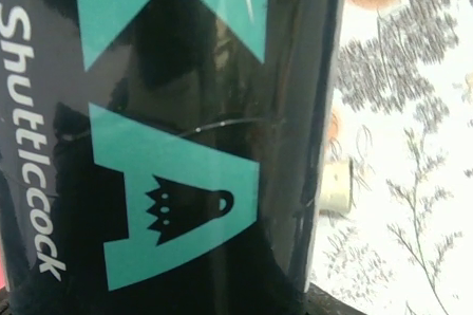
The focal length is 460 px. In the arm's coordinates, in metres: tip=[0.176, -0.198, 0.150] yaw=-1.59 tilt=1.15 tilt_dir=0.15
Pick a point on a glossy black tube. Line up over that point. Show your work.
Glossy black tube: pixel (148, 65)
Where the gripper would land: (167, 275)
Error right in the picture ~ 0.034 m (as if seen from straight overhead; perspective puts the point's pixel left of the landing spot)
Error up in the picture ~ 0.015 m
Picture right, in the arm's axes = (cos(yaw), sin(yaw)) = (cos(-1.59), sin(-1.59)) = (-0.019, -1.000)
Picture up, in the arm's axes = (-sin(yaw), cos(yaw)) = (1.000, -0.019)
Move = error right * picture right + error up * picture up = 0.034 * (-0.019, -1.000) + 0.015 * (1.000, -0.019) = (0.014, -0.034) m
Target = tip + move = (0.176, -0.198) + (0.014, -0.034) = (0.190, -0.232) m
Length of the move = sqrt(0.014**2 + (-0.034)**2) = 0.037 m
Lined up already (within 0.02 m)? 0.037 >= 0.02, so no
